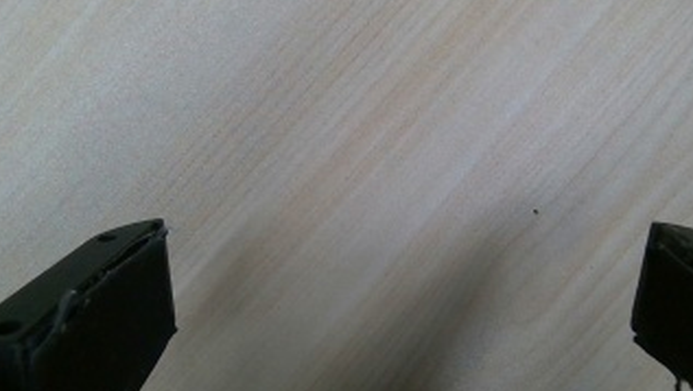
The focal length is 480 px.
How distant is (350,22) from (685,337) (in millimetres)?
96

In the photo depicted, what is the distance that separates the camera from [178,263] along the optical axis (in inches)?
4.52

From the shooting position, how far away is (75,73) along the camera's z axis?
0.375 ft

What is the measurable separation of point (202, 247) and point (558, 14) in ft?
0.355

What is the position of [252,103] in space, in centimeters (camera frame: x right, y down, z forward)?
(-2.3, -2.2, 11.7)

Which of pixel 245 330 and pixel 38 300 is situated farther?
pixel 245 330

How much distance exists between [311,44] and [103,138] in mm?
55

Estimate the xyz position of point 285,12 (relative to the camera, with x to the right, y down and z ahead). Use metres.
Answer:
(-0.015, -0.045, 0.118)

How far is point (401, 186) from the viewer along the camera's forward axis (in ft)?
0.390

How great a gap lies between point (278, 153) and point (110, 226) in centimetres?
4.4

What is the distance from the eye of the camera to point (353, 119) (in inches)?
4.66

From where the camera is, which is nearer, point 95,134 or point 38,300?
point 38,300

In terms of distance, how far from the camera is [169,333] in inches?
3.41

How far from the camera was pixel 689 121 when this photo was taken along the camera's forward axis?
4.89 inches

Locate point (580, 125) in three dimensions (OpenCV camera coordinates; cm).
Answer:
(6.1, -1.8, 12.2)

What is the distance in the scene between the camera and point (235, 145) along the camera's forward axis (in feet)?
0.382

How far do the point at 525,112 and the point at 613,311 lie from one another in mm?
57

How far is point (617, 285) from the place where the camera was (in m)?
0.122

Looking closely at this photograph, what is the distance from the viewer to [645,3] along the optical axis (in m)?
0.124

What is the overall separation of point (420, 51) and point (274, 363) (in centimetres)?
8.6
